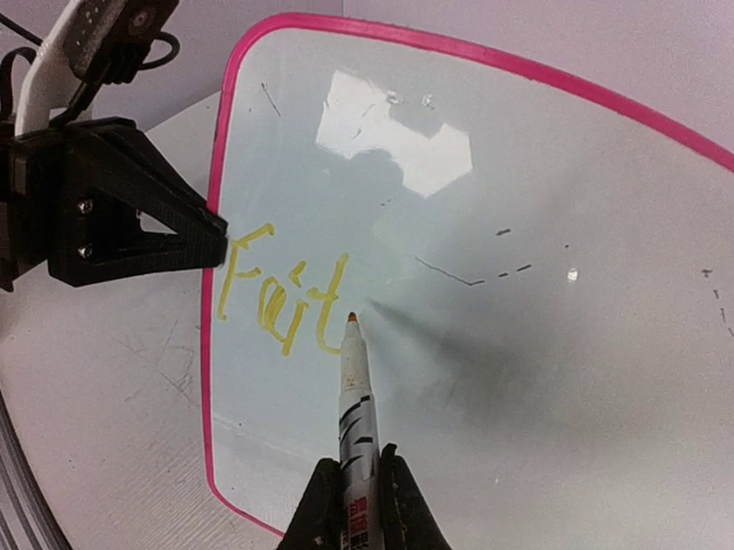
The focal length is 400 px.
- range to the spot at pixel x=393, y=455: 88 millimeters
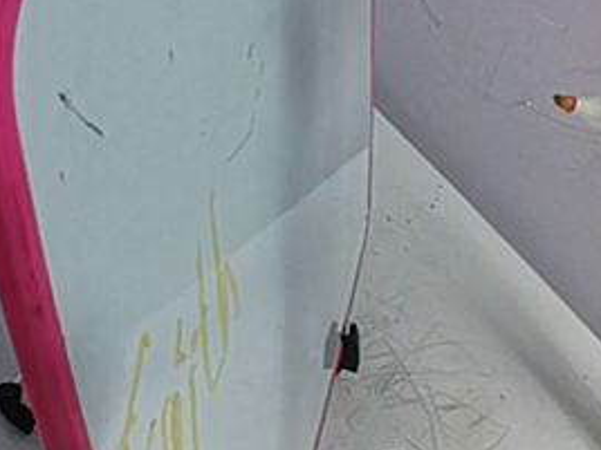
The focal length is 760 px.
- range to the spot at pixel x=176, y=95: 138 millimeters
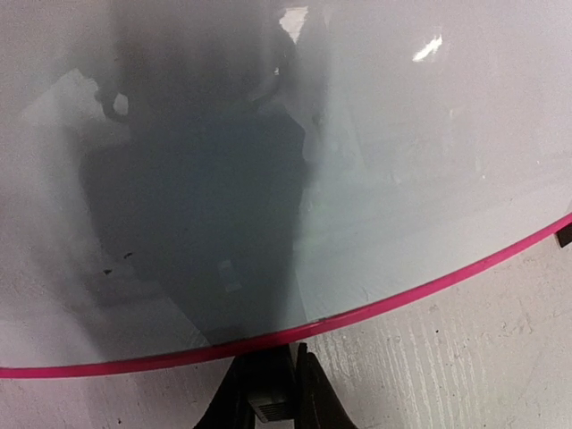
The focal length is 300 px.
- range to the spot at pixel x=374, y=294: 105 millimeters
